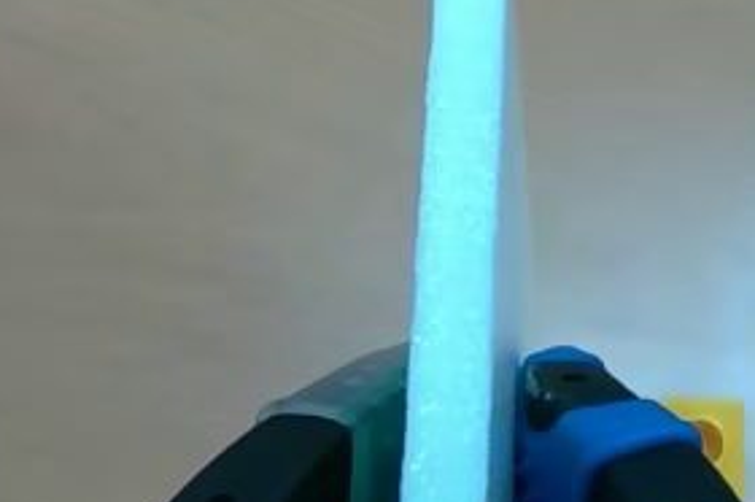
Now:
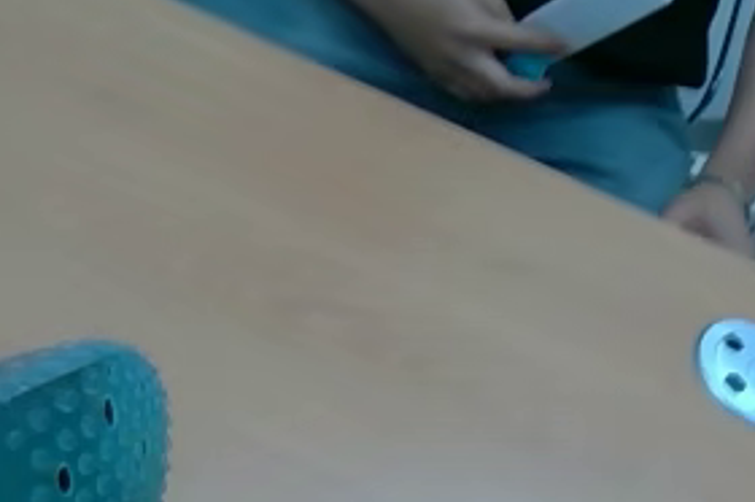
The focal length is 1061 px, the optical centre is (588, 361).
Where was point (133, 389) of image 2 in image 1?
moved
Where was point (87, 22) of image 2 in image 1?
out of view
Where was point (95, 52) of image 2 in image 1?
out of view
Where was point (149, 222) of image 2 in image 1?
out of view
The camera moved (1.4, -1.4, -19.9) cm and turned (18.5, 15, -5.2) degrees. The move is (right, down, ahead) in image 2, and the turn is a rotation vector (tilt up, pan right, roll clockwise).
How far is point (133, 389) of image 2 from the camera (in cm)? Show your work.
Match in image 1: it moved, so can't triangulate
Depth by eye ≈ 12.0 cm
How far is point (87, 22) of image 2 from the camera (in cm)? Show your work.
Match in image 1: out of view, so can't triangulate
Depth by eye ≈ 55.6 cm
